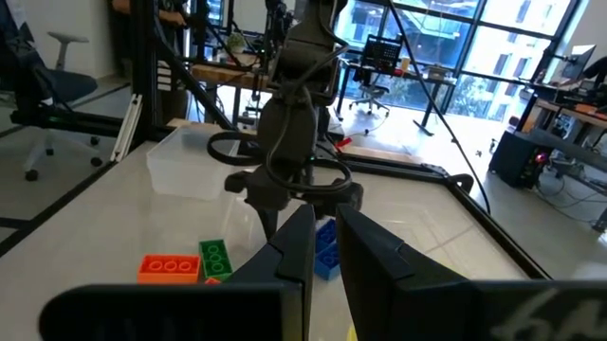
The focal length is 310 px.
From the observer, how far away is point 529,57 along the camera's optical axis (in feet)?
13.902

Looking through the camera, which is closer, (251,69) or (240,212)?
(240,212)

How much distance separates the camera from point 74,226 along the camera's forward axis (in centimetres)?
41.4

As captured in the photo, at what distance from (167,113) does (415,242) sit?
2.094ft

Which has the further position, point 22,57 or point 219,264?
point 22,57

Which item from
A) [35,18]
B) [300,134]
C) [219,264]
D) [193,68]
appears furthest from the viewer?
[35,18]

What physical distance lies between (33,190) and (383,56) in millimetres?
3601

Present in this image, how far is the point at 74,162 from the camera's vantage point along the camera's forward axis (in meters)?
2.185

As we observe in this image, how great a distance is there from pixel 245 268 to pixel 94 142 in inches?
116.84

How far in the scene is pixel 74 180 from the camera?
6.529 feet

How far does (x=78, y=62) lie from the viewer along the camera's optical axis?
10.588 feet

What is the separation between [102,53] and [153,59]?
3680 mm

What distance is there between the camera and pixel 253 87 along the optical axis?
5.351 feet

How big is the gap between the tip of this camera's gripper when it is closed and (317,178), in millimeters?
567

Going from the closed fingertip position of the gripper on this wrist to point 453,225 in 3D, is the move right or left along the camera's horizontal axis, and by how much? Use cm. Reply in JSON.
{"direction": "right", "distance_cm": 28.2}

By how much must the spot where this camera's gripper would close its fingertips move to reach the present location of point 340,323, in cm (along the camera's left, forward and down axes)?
(-3.3, 24.0, 15.9)

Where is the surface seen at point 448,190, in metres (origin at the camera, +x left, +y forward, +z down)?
(-0.350, 0.737, 0.056)

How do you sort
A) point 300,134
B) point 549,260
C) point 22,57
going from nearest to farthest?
point 300,134 → point 22,57 → point 549,260

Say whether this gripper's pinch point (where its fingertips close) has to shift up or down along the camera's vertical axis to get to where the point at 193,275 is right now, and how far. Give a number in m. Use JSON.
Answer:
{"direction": "down", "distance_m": 0.102}

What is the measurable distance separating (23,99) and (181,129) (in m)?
0.355

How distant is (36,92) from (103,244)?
48.7cm

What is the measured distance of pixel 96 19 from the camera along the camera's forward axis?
333.0 cm

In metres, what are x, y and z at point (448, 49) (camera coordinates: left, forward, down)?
(-2.044, 4.289, -1.645)

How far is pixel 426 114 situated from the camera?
14.068 feet

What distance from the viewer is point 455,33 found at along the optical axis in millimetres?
4207

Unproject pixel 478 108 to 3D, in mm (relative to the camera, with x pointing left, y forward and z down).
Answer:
(-2552, 4435, -853)

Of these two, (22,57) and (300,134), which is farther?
(22,57)
